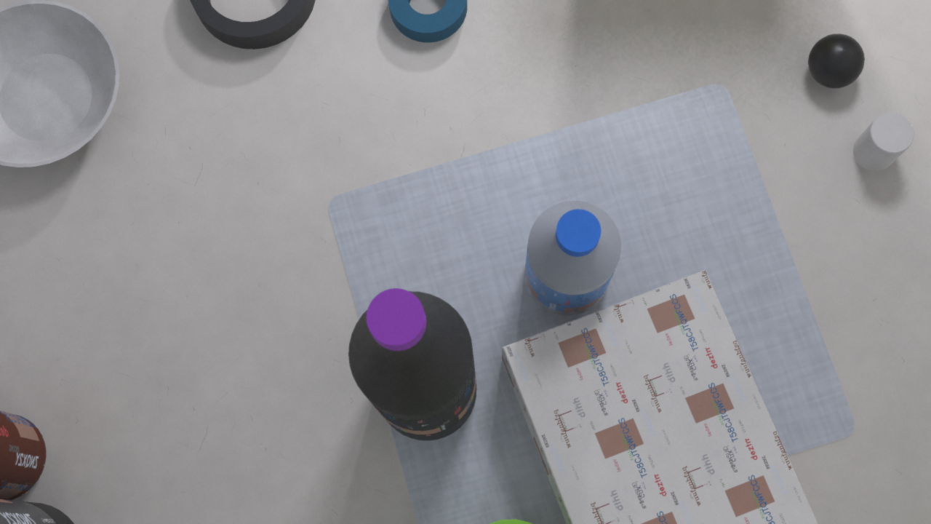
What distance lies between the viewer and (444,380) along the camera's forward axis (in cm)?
69.1

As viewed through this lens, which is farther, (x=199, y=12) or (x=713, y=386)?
(x=199, y=12)

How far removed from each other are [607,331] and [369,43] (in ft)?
1.037

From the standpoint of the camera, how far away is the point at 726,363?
0.839 m

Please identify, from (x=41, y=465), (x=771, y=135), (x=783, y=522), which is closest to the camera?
(x=783, y=522)

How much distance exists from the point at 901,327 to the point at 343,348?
429mm

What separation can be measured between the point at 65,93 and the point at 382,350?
461 millimetres

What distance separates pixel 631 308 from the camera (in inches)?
33.48

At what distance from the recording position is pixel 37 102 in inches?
37.60

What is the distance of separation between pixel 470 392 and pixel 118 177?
35.7 centimetres

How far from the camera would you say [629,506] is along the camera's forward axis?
0.818 meters

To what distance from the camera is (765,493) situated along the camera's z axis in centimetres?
81.8

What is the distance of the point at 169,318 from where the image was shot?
3.002ft

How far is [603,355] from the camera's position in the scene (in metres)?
0.843

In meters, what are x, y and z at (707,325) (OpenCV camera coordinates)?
(0.174, 0.046, 0.846)

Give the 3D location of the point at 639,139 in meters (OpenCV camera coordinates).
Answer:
(0.140, -0.098, 0.940)

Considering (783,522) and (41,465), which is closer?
(783,522)

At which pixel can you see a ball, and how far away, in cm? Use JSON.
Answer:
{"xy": [836, 60], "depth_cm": 91.0}
